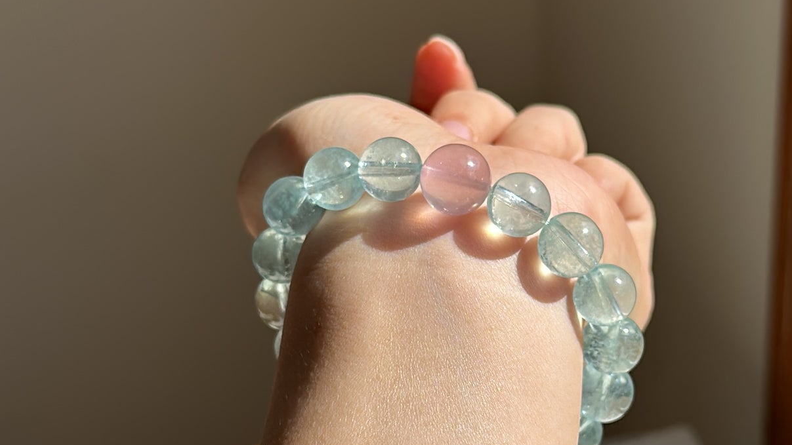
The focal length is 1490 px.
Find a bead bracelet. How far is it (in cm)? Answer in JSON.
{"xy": [459, 197], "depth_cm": 25.2}
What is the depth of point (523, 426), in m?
0.230
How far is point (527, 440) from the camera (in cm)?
22.9
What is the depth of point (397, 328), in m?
0.235
